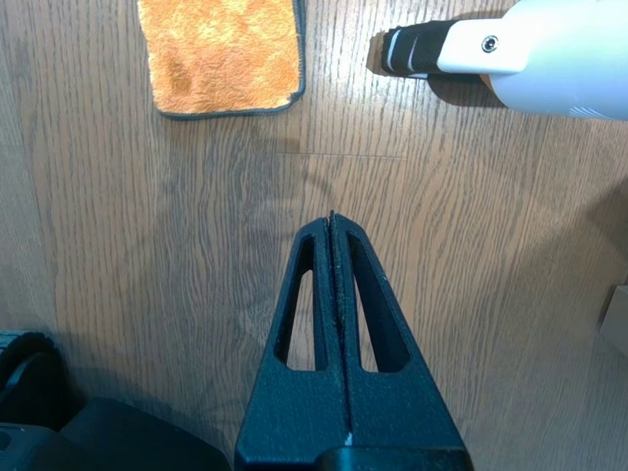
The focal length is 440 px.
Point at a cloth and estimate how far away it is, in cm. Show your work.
Location: (224, 54)
Edges: (148, 59), (303, 58)
Apparent size = √((303 − 148)² + (59 − 58)²) = 155 px
Physical size ≈ 14.2 cm
Distance = focal length × physical size / apparent size = 440 × 14.2 / 155 = 40.3 cm
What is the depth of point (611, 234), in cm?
45.4
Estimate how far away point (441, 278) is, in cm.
47.0
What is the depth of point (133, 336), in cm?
51.0
